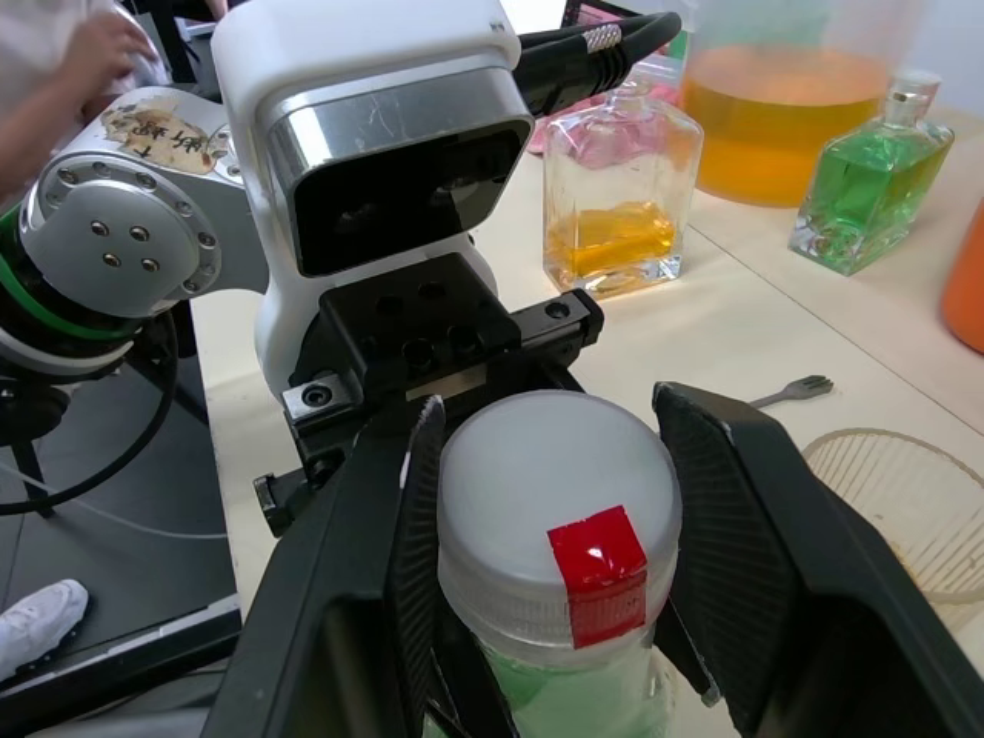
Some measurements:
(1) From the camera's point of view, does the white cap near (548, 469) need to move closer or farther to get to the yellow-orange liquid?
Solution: Farther
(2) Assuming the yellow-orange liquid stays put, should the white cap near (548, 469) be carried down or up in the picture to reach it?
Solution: Up
